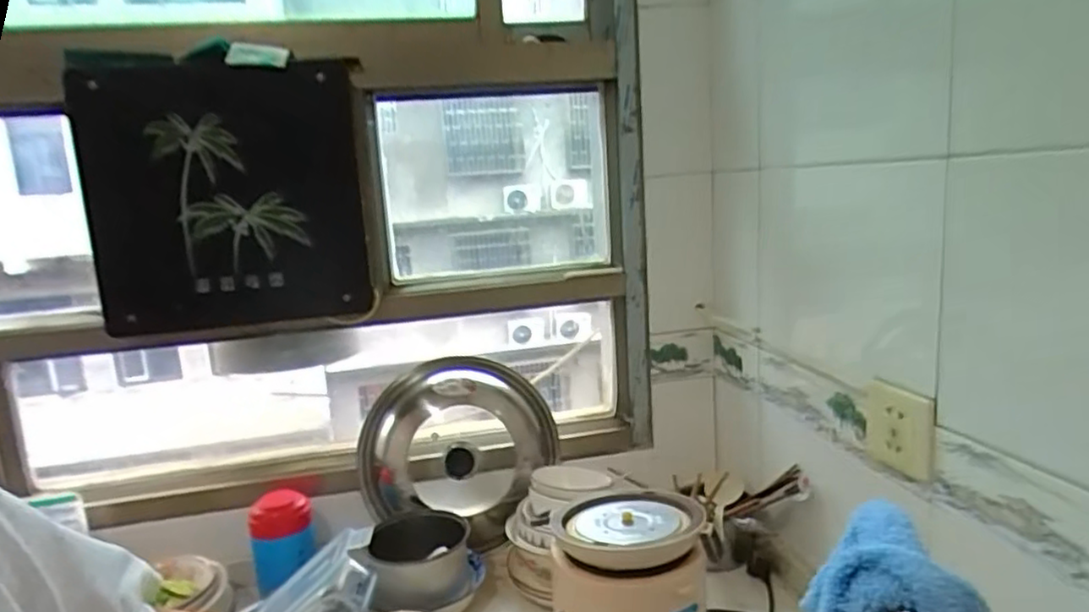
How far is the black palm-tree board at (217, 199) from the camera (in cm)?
87.9
